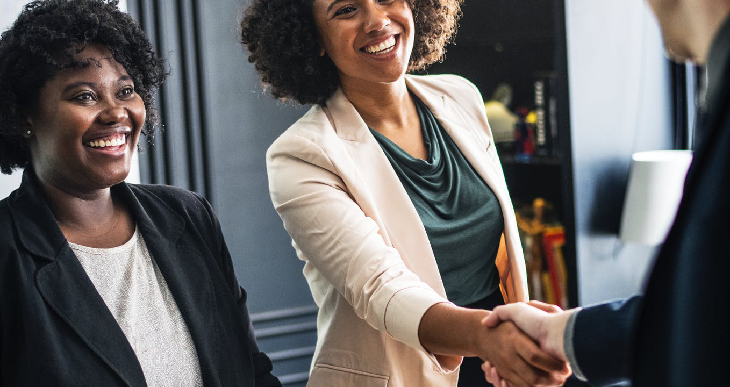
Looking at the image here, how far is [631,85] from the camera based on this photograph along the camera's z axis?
2.85m

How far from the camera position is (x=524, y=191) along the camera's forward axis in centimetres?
340

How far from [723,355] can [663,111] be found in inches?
97.2

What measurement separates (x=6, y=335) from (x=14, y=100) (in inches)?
17.5

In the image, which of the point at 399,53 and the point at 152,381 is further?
the point at 399,53

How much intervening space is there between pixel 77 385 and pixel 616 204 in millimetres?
2206

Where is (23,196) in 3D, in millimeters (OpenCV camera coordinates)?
(-638, 6, 1388)

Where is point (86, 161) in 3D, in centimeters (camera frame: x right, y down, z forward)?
(-52, -6, 139)

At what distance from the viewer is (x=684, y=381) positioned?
2.34 ft

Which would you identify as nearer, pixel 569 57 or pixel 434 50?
pixel 434 50

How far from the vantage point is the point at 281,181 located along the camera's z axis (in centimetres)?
151

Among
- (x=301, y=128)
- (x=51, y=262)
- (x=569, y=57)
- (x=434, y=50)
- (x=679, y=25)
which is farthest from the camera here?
(x=569, y=57)

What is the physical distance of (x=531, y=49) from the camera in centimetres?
331

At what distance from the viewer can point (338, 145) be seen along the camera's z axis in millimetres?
1538

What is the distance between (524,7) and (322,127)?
1920mm

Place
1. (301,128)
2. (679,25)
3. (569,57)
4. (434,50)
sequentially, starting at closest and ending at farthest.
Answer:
(679,25) < (301,128) < (434,50) < (569,57)

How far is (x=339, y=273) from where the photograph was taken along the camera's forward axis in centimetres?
146

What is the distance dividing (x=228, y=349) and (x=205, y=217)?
30 cm

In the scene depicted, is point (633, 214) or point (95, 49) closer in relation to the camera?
point (95, 49)

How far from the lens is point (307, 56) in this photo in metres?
1.70

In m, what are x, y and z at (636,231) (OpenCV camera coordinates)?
(1.00, 0.14, 2.73)

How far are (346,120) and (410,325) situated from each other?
493mm

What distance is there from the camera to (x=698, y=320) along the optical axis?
27.7 inches
